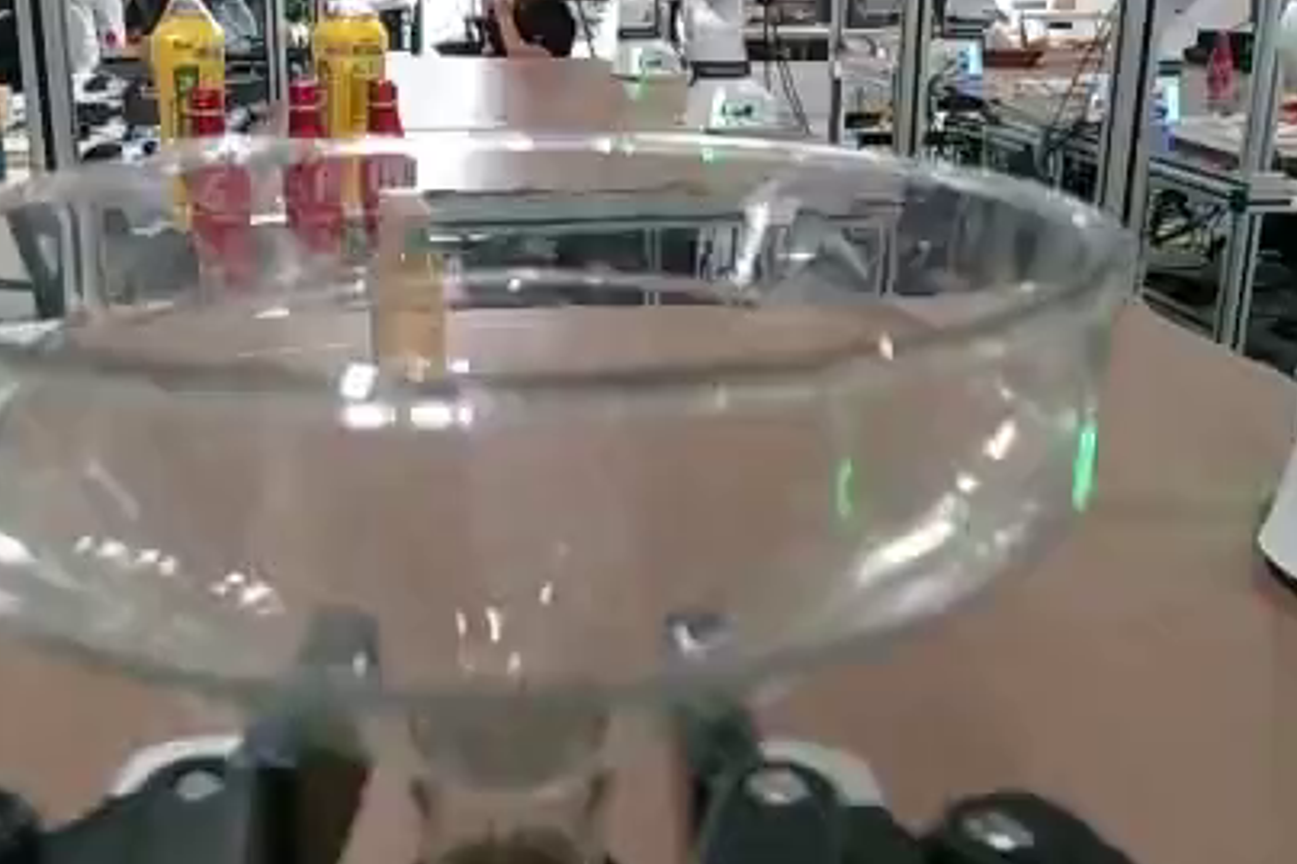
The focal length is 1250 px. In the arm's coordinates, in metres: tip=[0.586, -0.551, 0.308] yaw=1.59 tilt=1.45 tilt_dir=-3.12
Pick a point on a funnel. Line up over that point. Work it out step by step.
Funnel: at (489, 512)
Where the gripper would land: below the picture
Gap right in the picture ~ 0.003 m
Gap up in the picture ~ -0.058 m, after correcting for the viewing angle (in raw pixels, the point is above the landing spot)
Picture right, in the arm's axes = (cos(yaw), sin(yaw)) = (cos(1.59), sin(1.59)) = (-0.019, 1.000)
Picture up, in the arm's axes = (-sin(yaw), cos(yaw)) = (-1.000, -0.019)
Move = gap right * picture right + gap up * picture up = 0.003 * (-0.019, 1.000) + (-0.058) * (-1.000, -0.019) = (0.058, 0.004) m
New position = tip + move = (0.586, -0.551) + (0.058, 0.004) = (0.644, -0.547) m
Distance to move = sqrt(0.058**2 + 0.004**2) = 0.058 m
Lined up before the move (within 0.02 m)? 0.058 >= 0.02, so no
